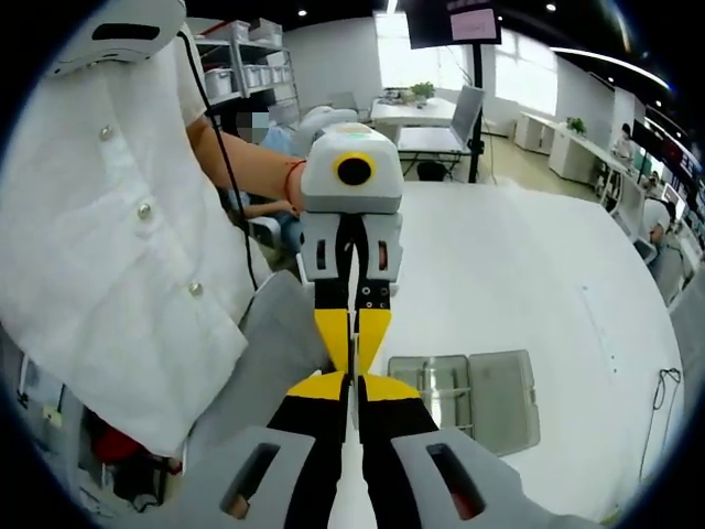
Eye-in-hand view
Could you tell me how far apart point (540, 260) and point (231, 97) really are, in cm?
About 213.9 cm

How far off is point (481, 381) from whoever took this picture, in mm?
About 271 mm

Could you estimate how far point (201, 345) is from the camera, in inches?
About 6.6 in

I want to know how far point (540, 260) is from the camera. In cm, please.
About 43.7 cm

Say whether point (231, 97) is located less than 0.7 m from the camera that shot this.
No

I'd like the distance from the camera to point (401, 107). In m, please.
About 2.134 m

